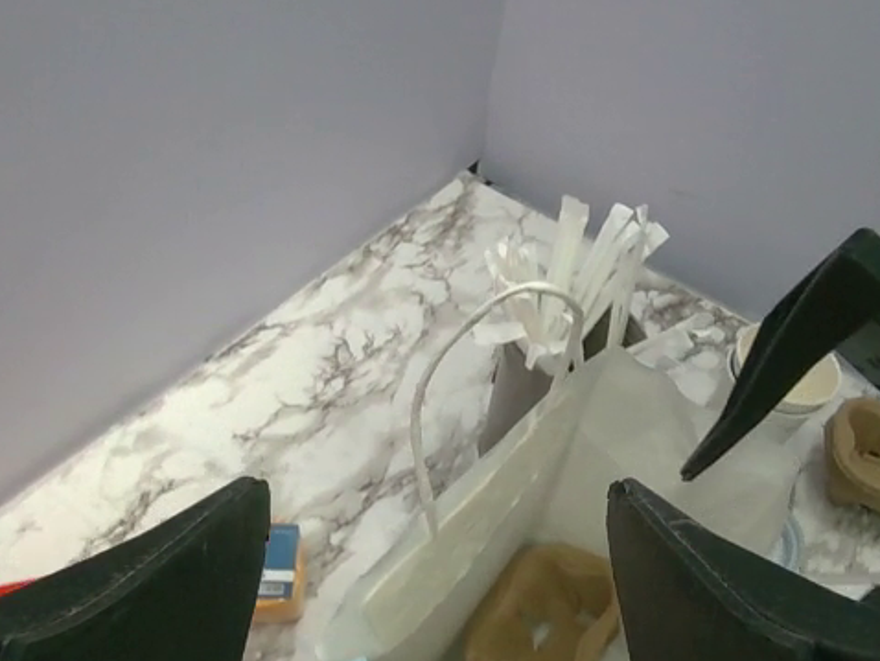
remaining end effector advance to the brown pulp cup carrier at <542, 628> in inches? Just the number.
Answer: 5.0
remaining end effector advance to the bag at <615, 420> in inches? Just the number.
Answer: 6.4
The bag at <615, 420> - right of the hand or not? Return a boolean.
Answer: true
